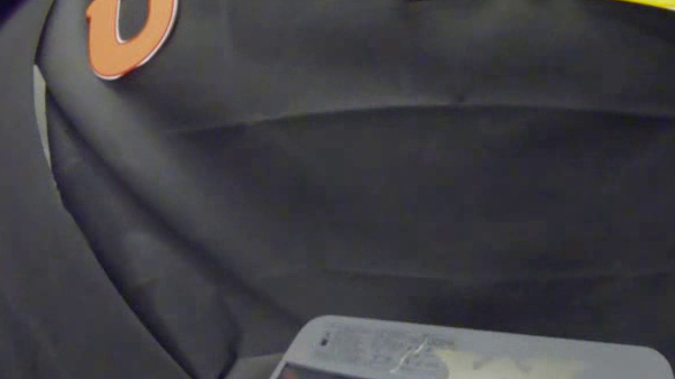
I want the depth gap: how far behind the surface at column 616, row 158 is the surface at column 195, row 345? [mm] No need to be exact.

roughly 462 mm

How far is the surface at column 425, row 248 from me, looking through this camera? [mm] No need to be exact.

roughly 584 mm

What is the depth value of the surface at column 294, row 319? [mm] No need to be exact.

roughly 793 mm

What's the z-distance of the surface at column 537, row 346 from the camera? [mm] No need to be exact.

roughly 238 mm

